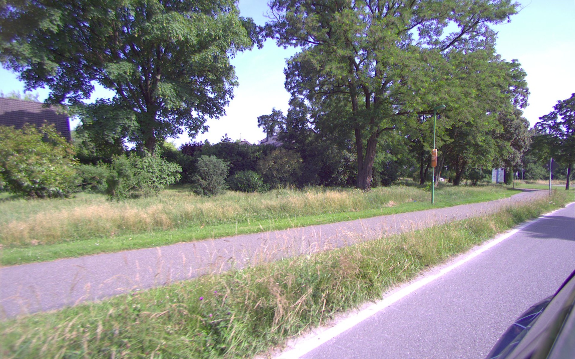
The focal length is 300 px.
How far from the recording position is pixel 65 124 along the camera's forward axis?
25.1 meters

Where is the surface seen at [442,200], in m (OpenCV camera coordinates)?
(9.29, 1.36, 17.35)

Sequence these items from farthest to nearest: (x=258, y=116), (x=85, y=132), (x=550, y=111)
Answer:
(x=550, y=111) > (x=258, y=116) > (x=85, y=132)

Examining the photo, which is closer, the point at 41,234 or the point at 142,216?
the point at 41,234

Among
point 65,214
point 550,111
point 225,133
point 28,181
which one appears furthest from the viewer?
point 550,111

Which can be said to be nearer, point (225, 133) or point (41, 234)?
point (41, 234)

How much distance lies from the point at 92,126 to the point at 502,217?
17694mm

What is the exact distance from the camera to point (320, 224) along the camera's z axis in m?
8.98

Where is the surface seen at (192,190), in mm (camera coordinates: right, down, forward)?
(-4568, 693, 14931)

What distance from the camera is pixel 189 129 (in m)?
22.6

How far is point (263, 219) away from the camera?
30.2ft

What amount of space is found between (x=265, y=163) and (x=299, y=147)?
32.3 ft

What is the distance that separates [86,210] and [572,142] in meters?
40.9

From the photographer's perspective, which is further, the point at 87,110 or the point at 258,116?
the point at 258,116

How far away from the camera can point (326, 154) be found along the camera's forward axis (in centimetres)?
2649

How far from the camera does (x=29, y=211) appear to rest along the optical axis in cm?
785

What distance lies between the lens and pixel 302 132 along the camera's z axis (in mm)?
29601

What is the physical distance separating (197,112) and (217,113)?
1836 mm

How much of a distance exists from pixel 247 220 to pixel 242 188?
29.6 ft

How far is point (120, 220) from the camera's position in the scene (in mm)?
7240

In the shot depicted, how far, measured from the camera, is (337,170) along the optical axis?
88.6 ft

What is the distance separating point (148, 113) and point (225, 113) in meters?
4.57

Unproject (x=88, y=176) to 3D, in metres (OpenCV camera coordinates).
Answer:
(-7.52, 0.00, 11.45)
